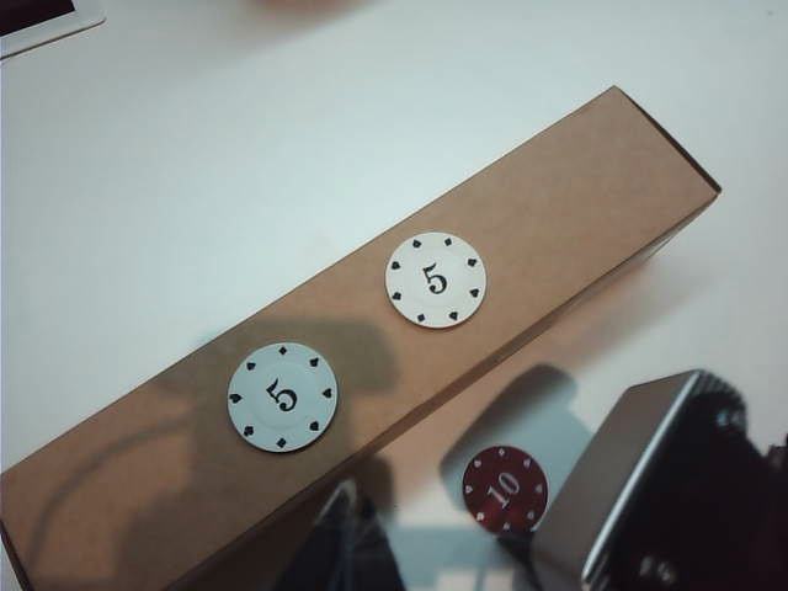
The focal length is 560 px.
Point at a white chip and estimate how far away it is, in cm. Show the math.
Pixel: (283, 393)
Endpoints: (231, 414), (335, 380)
Size in pixels = √((335 - 231)² + (414 - 380)²) = 109 px
Physical size ≈ 3.8 cm
Depth = focal length · physical size / size in pixels = 560 · 3.8 / 109 = 19.5 cm
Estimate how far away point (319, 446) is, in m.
0.20
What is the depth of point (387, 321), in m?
0.21
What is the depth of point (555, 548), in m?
0.15
